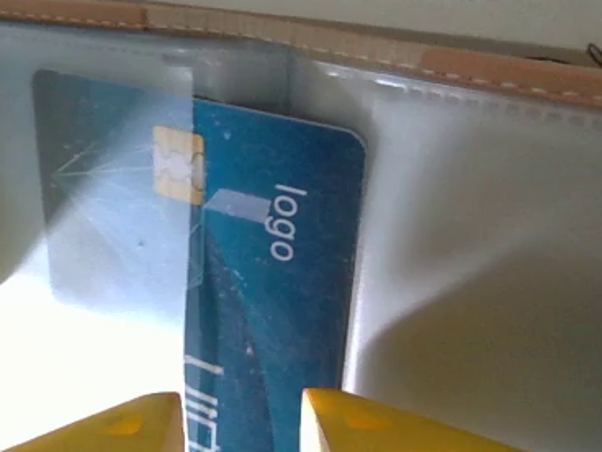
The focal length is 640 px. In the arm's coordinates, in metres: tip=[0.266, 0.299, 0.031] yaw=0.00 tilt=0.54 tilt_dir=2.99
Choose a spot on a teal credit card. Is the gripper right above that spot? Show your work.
Teal credit card: pixel (272, 310)
Going straight down, the gripper lands at: (269, 388)
Error right in the picture ≈ 0.000 m
Error up in the picture ≈ 0.014 m
Picture right, in the arm's axes = (cos(yaw), sin(yaw)) = (cos(0.00), sin(0.00)) = (1.000, 0.000)
Picture up, in the arm's axes = (-sin(yaw), cos(yaw)) = (0.000, 1.000)
Move = error right × picture right + error up × picture up = 0.000 × (1.000, 0.000) + 0.014 × (0.000, 1.000) = (0.000, 0.014) m
Goal = tip + move = (0.266, 0.299) + (0.000, 0.014) = (0.266, 0.313) m
Distance to move = √(0.000² + 0.014²) = 0.014 m
Lined up (within 0.02 m)? 0.014 < 0.02, so yes
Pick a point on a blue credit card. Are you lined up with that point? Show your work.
Blue credit card: pixel (280, 279)
Going straight down, the gripper lands at: (269, 388)
Error right in the picture ≈ 0.001 m
Error up in the picture ≈ 0.020 m
Picture right, in the arm's axes = (cos(yaw), sin(yaw)) = (cos(0.00), sin(0.00)) = (1.000, 0.000)
Picture up, in the arm's axes = (-sin(yaw), cos(yaw)) = (0.000, 1.000)
Move = error right × picture right + error up × picture up = 0.001 × (1.000, 0.000) + 0.020 × (0.000, 1.000) = (0.001, 0.020) m
Goal = tip + move = (0.266, 0.299) + (0.001, 0.020) = (0.267, 0.319) m
Distance to move = √(0.001² + 0.020²) = 0.02002 m
Lined up (within 0.02 m)? 0.02002 ≥ 0.02, so no
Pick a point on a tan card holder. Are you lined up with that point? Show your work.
Tan card holder: pixel (36, 7)
Going straight down, the gripper lands at: (269, 388)
Error right in the picture ≈ -0.046 m
Error up in the picture ≈ 0.056 m
Picture right, in the arm's axes = (cos(yaw), sin(yaw)) = (cos(0.00), sin(0.00)) = (1.000, 0.000)
Picture up, in the arm's axes = (-sin(yaw), cos(yaw)) = (0.000, 1.000)
Move = error right × picture right + error up × picture up = -0.046 × (1.000, 0.000) + 0.056 × (0.000, 1.000) = (-0.046, 0.056) m
Goal = tip + move = (0.266, 0.299) + (-0.046, 0.056) = (0.220, 0.355) m
Distance to move = √((-0.046)² + 0.056²) = 0.072 m
Lined up (within 0.02 m)? 0.072 ≥ 0.02, so no
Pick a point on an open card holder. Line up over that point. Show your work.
Open card holder: pixel (102, 15)
Going straight down, the gripper lands at: (269, 388)
Error right in the picture ≈ -0.032 m
Error up in the picture ≈ 0.055 m
Picture right, in the arm's axes = (cos(yaw), sin(yaw)) = (cos(0.00), sin(0.00)) = (1.000, 0.000)
Picture up, in the arm's axes = (-sin(yaw), cos(yaw)) = (0.000, 1.000)
Move = error right × picture right + error up × picture up = -0.032 × (1.000, 0.000) + 0.055 × (0.000, 1.000) = (-0.032, 0.055) m
Goal = tip + move = (0.266, 0.299) + (-0.032, 0.055) = (0.234, 0.354) m
Distance to move = √((-0.032)² + 0.055²) = 0.064 m
Lined up already (within 0.02 m)? 0.064 ≥ 0.02, so no
